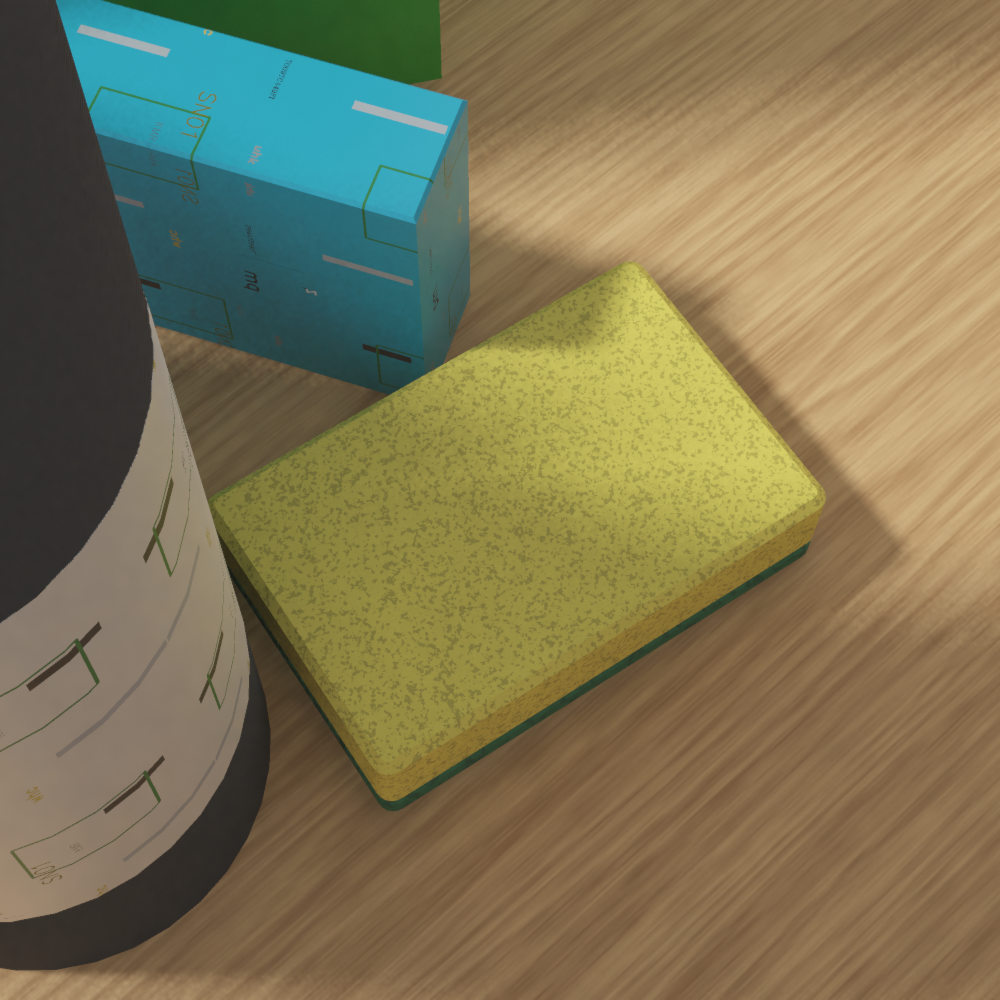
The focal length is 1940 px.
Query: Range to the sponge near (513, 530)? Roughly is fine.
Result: 15 inches
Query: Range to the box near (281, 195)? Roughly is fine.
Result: 15 inches
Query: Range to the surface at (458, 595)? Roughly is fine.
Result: 15 inches
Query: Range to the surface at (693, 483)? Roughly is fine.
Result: 15 inches
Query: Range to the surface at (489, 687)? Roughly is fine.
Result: 15 inches
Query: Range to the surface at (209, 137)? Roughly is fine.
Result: 15 inches
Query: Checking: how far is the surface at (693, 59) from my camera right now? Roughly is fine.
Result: 19 inches
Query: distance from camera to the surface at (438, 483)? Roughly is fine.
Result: 15 inches
